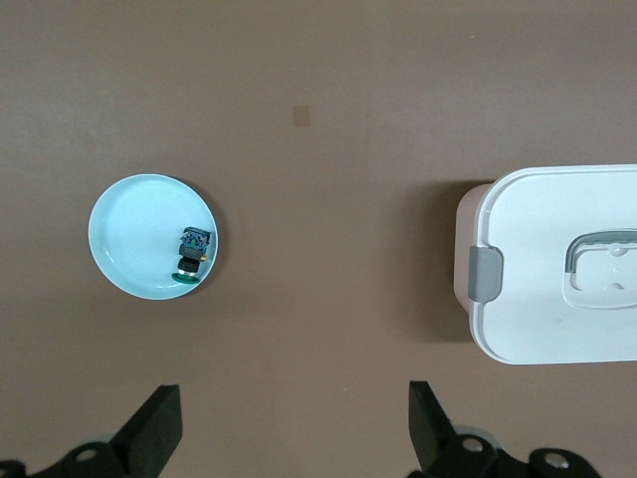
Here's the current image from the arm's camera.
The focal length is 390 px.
Checking the blue plate against the box, the farther from the camera turns out to be the blue plate.
In reality, the blue plate is 187 mm wide.
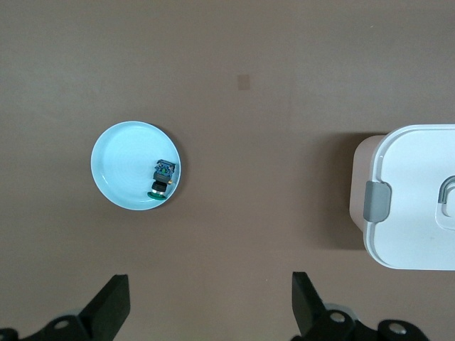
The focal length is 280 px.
Checking the box against the blue plate, the farther from the camera turns out to be the blue plate.
